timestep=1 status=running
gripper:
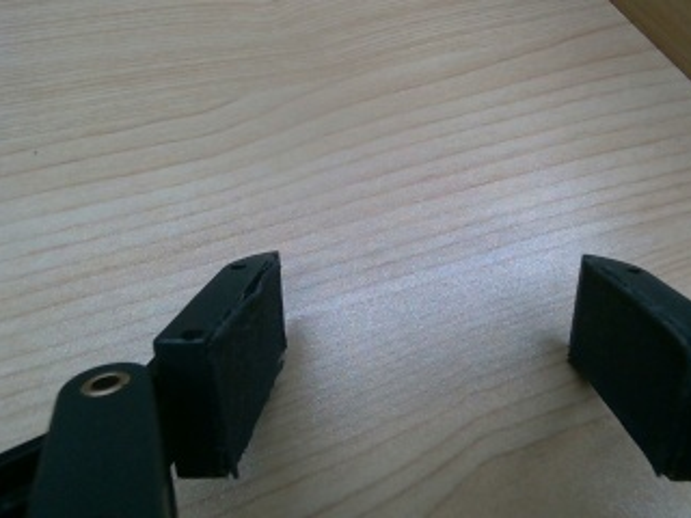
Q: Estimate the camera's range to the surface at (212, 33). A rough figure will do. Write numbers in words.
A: One hundred sixty-eight millimetres
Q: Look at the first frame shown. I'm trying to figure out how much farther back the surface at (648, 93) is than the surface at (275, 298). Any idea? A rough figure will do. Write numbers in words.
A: Fifty-four millimetres
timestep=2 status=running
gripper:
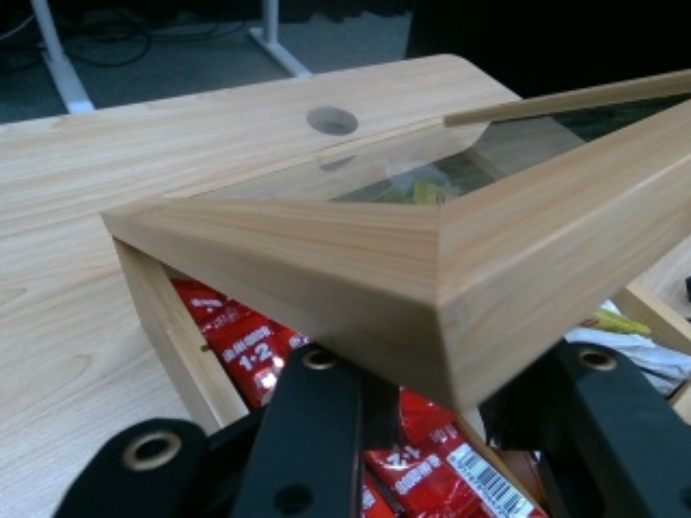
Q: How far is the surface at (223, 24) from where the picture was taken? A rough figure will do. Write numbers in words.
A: Two thousand ninety millimetres
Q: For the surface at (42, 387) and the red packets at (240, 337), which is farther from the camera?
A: The surface at (42, 387)
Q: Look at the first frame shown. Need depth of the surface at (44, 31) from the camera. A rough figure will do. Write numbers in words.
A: One hundred seventy-four millimetres
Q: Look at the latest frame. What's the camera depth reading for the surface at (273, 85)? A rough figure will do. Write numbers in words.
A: Four hundred ninety millimetres
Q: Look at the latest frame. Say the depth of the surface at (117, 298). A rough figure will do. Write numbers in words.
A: Two hundred ninety-five millimetres
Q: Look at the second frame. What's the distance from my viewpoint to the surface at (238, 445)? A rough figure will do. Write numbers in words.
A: Seventy millimetres
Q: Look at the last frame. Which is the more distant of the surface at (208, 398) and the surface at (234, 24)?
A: The surface at (234, 24)
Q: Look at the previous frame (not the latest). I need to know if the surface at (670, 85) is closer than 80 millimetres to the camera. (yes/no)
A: No
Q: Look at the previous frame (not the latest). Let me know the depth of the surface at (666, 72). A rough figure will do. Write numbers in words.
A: One hundred forty-five millimetres
